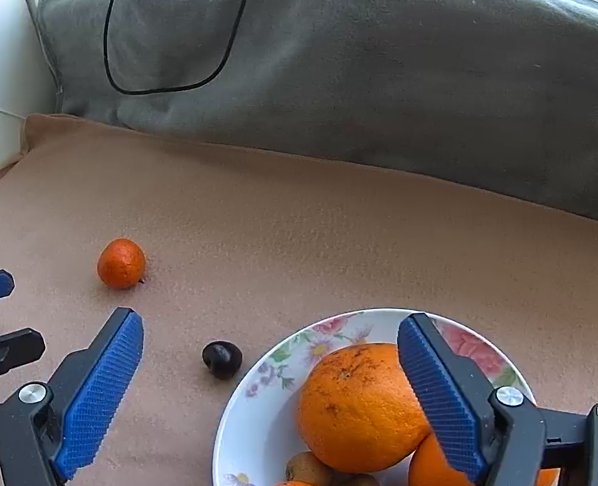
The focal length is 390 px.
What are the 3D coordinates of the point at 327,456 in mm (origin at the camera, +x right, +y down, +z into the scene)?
(15, 101, 164)

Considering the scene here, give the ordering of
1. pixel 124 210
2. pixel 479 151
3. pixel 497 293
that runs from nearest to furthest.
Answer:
1. pixel 497 293
2. pixel 479 151
3. pixel 124 210

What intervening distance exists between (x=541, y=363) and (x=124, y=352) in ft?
0.83

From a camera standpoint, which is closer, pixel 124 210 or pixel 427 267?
pixel 427 267

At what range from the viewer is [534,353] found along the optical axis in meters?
0.23

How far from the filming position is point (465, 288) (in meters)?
0.27

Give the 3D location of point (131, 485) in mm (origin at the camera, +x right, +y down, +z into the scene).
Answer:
(-96, 149, 184)

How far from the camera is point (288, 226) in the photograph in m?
0.32

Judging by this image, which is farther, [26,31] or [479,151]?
[26,31]

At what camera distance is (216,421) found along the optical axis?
217mm

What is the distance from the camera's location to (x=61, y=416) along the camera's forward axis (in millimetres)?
65

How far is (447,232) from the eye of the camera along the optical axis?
0.992 feet

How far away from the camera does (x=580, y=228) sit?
0.28 meters

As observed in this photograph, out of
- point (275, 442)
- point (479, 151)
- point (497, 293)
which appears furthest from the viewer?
point (479, 151)

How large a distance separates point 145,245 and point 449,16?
11.98 inches

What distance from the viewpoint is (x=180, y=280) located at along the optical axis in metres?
0.29

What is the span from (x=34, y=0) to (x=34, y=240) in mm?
342

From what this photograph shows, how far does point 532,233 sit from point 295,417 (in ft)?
0.79

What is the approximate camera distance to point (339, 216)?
1.067 ft

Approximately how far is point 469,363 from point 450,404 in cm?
1.3

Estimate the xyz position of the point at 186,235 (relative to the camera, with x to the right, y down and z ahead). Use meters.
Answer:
(-0.097, -0.006, 0.325)

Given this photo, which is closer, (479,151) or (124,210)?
(479,151)

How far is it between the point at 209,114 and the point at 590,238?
0.38 m
